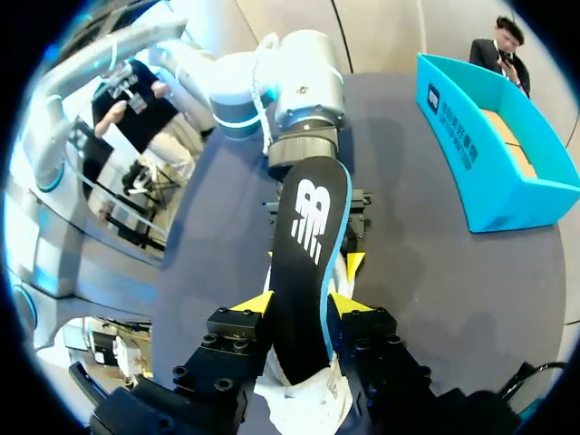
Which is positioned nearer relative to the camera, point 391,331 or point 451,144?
point 391,331

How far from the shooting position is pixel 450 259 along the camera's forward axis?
207 mm

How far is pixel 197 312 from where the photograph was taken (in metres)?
0.293

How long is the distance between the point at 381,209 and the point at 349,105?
0.309 meters

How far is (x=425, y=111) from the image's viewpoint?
31.4 centimetres

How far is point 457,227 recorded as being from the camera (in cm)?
22.0

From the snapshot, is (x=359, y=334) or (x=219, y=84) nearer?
(x=359, y=334)

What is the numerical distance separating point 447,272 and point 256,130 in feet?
1.295

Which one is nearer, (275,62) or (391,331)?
(391,331)

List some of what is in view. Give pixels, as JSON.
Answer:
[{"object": "insole", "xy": [310, 226]}]

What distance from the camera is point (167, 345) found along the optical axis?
27.8 centimetres

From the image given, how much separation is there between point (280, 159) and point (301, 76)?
136 mm

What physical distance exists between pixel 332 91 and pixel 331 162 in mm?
136

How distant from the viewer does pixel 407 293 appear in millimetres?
212

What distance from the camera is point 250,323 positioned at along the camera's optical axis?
7.7 centimetres

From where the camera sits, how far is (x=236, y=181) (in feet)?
1.318

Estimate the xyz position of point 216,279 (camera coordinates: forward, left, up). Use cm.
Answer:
(31.0, 15.7, -10.3)

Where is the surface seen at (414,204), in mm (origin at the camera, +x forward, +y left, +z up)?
(259, -173, 28)
